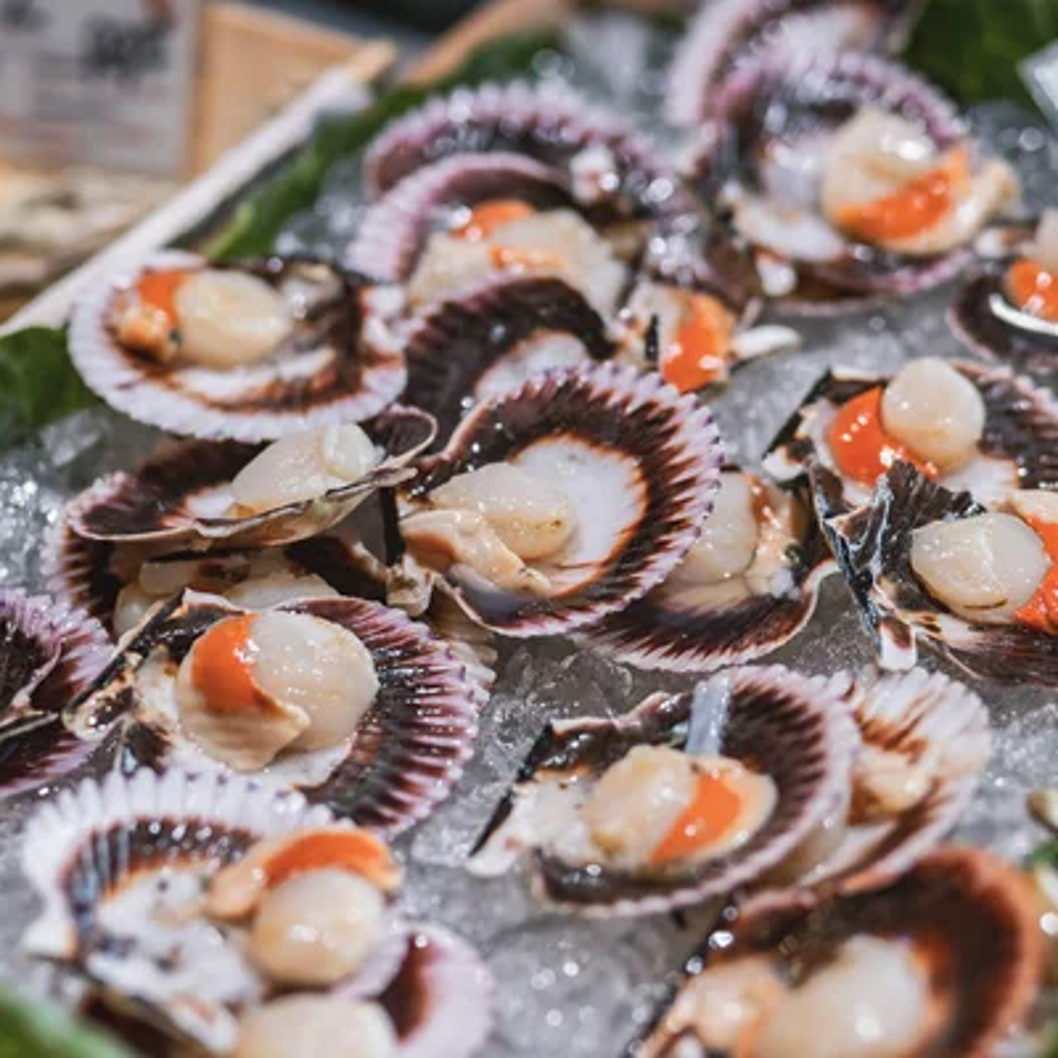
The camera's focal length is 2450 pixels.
- Estimate the real-world distance between the green leaf at 355,138 and the purple-striped shell at 342,773.
- about 24.9 cm
- How far are the scallop at 273,686 and the orange scallop roe at 911,204 from each other?
- about 23.5 cm
- How far apart, point to point, are point 456,366 and point 501,355?
- about 1.1 cm
- Please give distance of point 853,244 from point 154,556.
- about 20.8 cm
- Looking at this photo, what's the depth of the purple-striped shell at 342,773?
- about 50.3 cm
- Report the depth value at the green leaf at 355,138.
- about 69.2 cm
